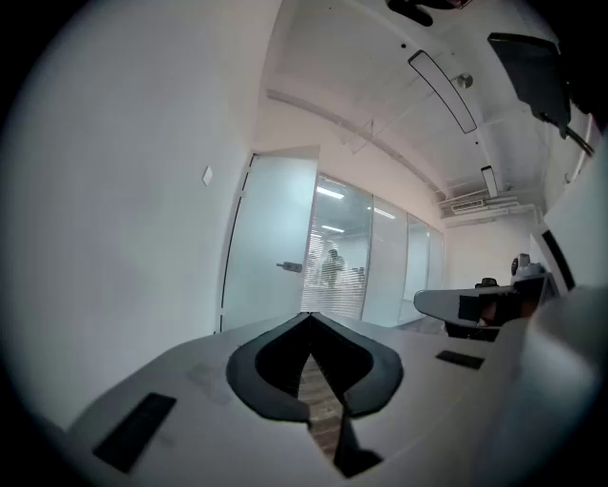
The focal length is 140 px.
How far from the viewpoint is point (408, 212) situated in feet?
8.828

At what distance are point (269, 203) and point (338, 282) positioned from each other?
141.5 centimetres

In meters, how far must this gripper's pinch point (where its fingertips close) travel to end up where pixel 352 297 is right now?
2.212

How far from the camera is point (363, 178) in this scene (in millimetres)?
2280

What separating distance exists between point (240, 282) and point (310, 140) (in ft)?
7.370

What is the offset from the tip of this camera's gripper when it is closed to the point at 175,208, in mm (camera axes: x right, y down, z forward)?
(-546, -200, 354)

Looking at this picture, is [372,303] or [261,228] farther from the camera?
[372,303]

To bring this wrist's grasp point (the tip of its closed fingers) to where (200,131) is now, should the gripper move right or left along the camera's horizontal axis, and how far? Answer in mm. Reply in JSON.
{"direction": "left", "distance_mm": 474}

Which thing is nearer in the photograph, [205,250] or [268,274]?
[205,250]

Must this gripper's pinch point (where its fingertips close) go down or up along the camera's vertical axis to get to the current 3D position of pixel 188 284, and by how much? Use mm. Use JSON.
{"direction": "down", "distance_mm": 186}

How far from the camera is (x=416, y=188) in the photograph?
9.580 ft

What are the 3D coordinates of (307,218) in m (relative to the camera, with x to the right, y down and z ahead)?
(0.016, -0.233, 1.274)

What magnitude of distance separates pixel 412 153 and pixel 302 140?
7.752ft

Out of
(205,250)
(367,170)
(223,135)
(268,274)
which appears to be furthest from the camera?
(367,170)

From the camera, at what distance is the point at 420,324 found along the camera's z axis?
7.780ft

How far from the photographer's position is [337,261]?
2.002 m

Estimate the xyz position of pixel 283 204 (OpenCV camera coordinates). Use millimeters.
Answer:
(-217, -388, 1379)

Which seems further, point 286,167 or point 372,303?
point 372,303

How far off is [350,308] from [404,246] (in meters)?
1.692

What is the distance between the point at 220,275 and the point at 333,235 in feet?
5.021

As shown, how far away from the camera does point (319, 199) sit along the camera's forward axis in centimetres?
196.8

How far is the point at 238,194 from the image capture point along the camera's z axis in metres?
1.566

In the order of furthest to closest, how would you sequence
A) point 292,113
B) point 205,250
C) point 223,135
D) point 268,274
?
point 292,113 → point 268,274 → point 205,250 → point 223,135

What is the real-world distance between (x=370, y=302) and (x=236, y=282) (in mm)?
2056

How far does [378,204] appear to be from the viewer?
93.75 inches

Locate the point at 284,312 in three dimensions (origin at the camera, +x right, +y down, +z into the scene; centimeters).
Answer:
(-18.9, 61.5, 121.3)

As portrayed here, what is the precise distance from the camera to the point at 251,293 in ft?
4.436
